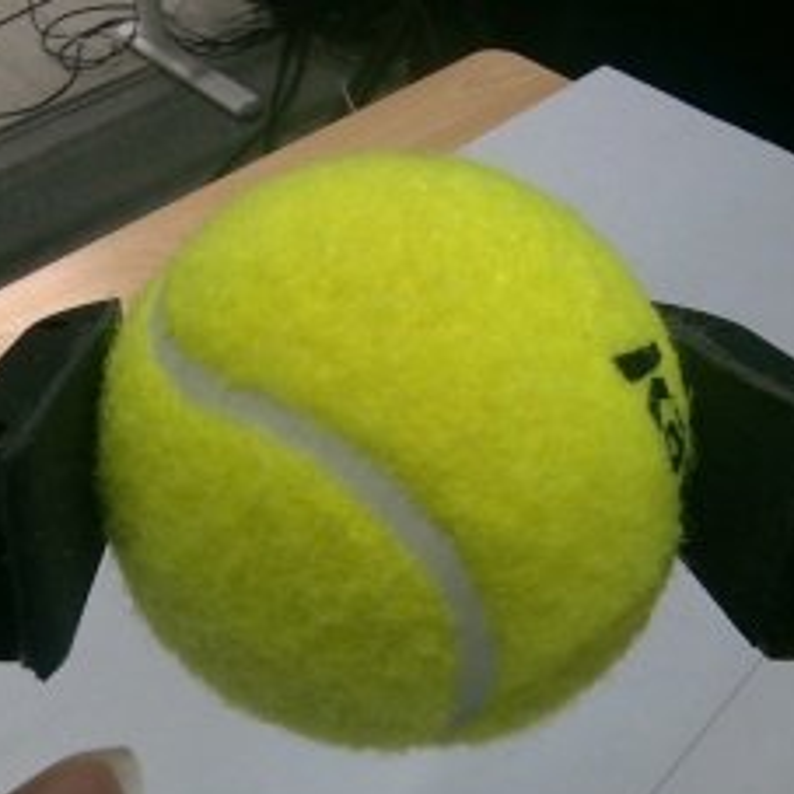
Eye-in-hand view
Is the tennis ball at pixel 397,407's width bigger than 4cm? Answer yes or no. yes
